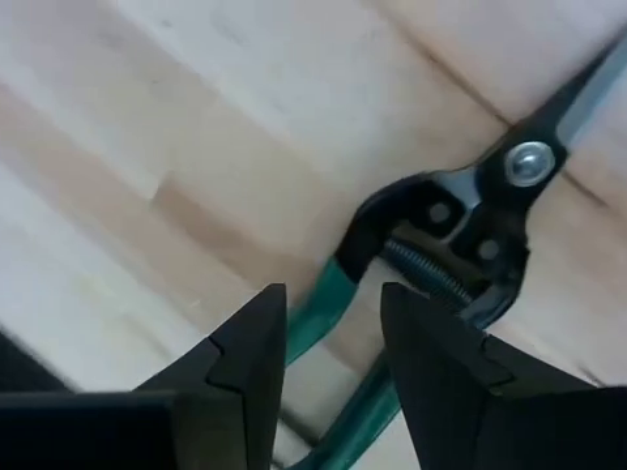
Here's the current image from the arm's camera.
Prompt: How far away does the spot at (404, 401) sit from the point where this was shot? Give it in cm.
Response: 9.2 centimeters

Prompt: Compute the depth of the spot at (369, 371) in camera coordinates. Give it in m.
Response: 0.133 meters

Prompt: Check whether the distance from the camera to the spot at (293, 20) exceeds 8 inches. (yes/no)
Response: no

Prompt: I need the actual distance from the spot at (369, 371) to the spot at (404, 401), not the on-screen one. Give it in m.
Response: 0.042 meters

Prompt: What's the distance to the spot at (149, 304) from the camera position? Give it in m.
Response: 0.153 meters

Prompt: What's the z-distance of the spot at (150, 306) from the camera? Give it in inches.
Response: 6.0 inches

